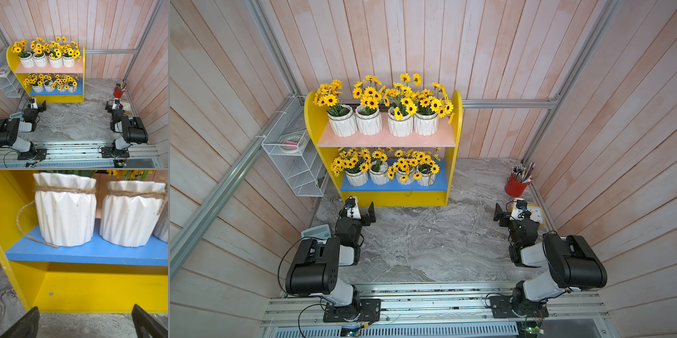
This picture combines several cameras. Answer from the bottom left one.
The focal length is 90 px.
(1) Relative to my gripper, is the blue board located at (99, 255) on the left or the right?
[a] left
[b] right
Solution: b
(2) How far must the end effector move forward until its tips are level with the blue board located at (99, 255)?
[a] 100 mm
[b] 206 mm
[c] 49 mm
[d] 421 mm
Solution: c
